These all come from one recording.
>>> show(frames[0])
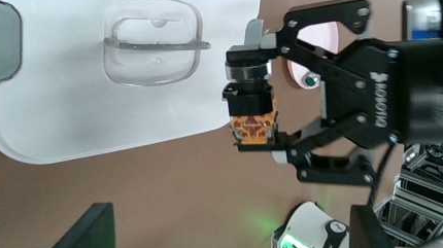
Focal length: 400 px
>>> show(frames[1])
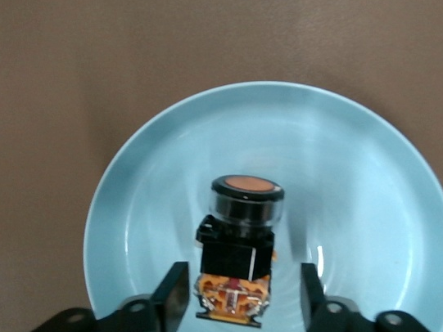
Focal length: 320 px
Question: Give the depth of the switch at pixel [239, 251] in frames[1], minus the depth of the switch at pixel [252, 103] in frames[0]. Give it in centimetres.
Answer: -16.1

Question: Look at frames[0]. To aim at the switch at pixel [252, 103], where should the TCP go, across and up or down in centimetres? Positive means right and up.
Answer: 0.6, 2.8

